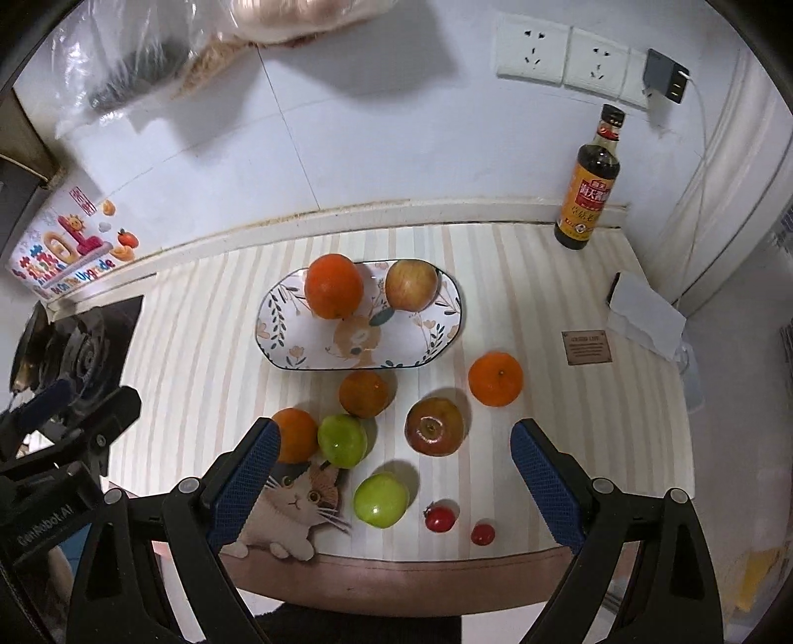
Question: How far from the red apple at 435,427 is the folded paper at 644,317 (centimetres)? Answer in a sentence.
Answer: Between the folded paper at 644,317 and the red apple at 435,427, the distance is 35.5 centimetres.

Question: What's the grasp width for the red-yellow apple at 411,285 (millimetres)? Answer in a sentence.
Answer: The width across the red-yellow apple at 411,285 works out to 65 millimetres.

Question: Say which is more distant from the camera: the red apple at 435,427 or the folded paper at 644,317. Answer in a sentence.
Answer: Of the two, the red apple at 435,427 and the folded paper at 644,317, the farther is the folded paper.

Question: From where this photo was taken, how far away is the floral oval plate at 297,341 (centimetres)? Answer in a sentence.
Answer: The camera is separated from the floral oval plate at 297,341 by 40.6 centimetres.

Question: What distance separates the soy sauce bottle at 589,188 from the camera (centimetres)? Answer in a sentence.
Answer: The z-distance from the camera to the soy sauce bottle at 589,188 is 32.0 centimetres.

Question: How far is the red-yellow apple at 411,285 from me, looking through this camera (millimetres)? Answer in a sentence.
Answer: The distance between the lens and the red-yellow apple at 411,285 is 356 millimetres.

